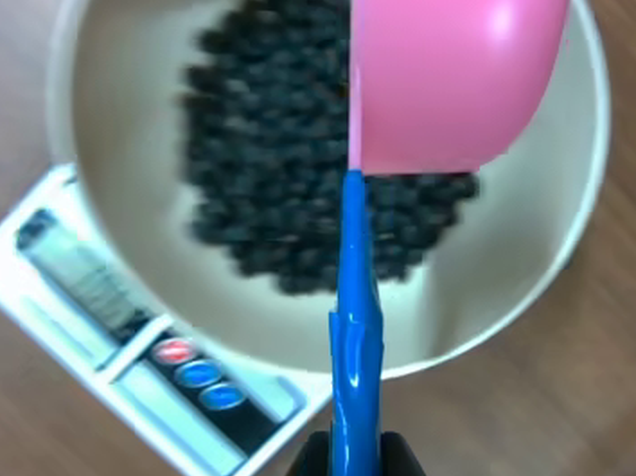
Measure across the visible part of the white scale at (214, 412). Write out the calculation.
Actual size ≈ 15.3 cm
Edges: (8, 215), (277, 448)
Size in pixels = √((277 − 8)² + (448 − 215)²) = 356 px
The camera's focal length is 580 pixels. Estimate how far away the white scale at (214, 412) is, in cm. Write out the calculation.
Distance from the camera = focal length × actual size ÷ size in pixels = 580 × 15.3 ÷ 356 = 24.9 cm
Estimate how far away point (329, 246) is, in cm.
22.8
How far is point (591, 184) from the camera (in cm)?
18.5
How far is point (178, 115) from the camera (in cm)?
22.3
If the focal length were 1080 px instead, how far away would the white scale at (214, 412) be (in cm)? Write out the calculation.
Distance from the camera = focal length × actual size ÷ size in pixels = 1080 × 15.3 ÷ 356 = 46.4 cm
